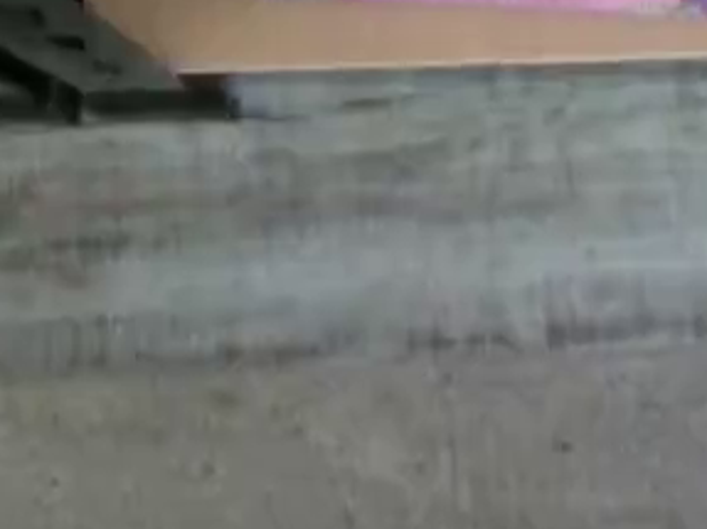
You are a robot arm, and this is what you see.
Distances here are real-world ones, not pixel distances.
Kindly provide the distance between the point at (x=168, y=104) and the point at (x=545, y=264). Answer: 0.137m.
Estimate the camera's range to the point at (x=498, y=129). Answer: 0.507m.
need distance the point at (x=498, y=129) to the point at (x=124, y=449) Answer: 0.167m.
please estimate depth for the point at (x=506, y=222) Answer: 0.505m.
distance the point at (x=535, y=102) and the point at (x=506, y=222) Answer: 0.043m.
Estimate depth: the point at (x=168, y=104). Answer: 0.493m.
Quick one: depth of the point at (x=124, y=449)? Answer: 0.514m.
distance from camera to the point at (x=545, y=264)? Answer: 0.502m.
